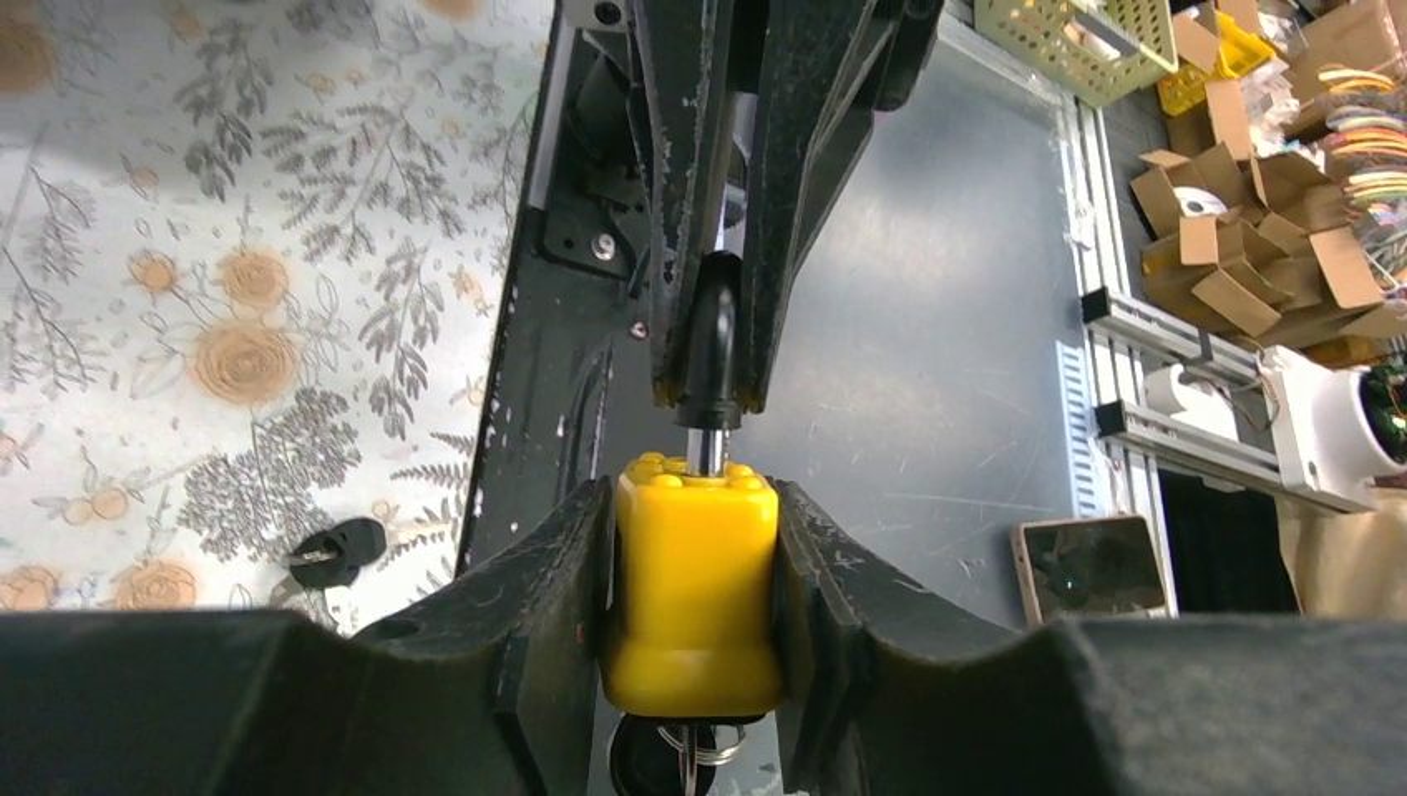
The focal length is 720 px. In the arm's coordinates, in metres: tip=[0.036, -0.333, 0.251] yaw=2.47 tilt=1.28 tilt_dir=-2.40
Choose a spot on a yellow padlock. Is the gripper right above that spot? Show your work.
Yellow padlock: pixel (697, 581)
Where the gripper would land: (474, 600)
Gap right in the picture ≈ -0.016 m (measured in the arm's xy plane; from this camera angle, the point appears right of the landing spot)
Gap up in the picture ≈ -0.022 m (measured in the arm's xy plane; from this camera angle, the point appears above the landing spot)
Picture right, in the arm's axes = (cos(yaw), sin(yaw)) = (cos(2.47), sin(2.47)) = (-0.783, 0.622)
Picture up, in the arm's axes = (-sin(yaw), cos(yaw)) = (-0.622, -0.783)
Move = gap right × picture right + gap up × picture up = -0.016 × (-0.783, 0.622) + (-0.022) × (-0.622, -0.783) = (0.026, 0.007) m
Target = tip + move = (0.036, -0.333) + (0.026, 0.007) = (0.062, -0.326) m
Length of the move = √(0.026² + 0.007²) = 0.027 m
Lined up (within 0.02 m)? 0.027 ≥ 0.02, so no
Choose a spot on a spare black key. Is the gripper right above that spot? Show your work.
Spare black key: pixel (332, 549)
Where the gripper would land: (474, 600)
Gap right in the picture ≈ -0.066 m
Gap up in the picture ≈ 0.017 m
Picture right, in the arm's axes = (cos(yaw), sin(yaw)) = (cos(2.47), sin(2.47)) = (-0.783, 0.622)
Picture up, in the arm's axes = (-sin(yaw), cos(yaw)) = (-0.622, -0.783)
Move = gap right × picture right + gap up × picture up = -0.066 × (-0.783, 0.622) + 0.017 × (-0.622, -0.783) = (0.041, -0.054) m
Target = tip + move = (0.036, -0.333) + (0.041, -0.054) = (0.077, -0.387) m
Length of the move = √(0.041² + (-0.054)²) = 0.068 m
Lined up (within 0.02 m)? 0.068 ≥ 0.02, so no
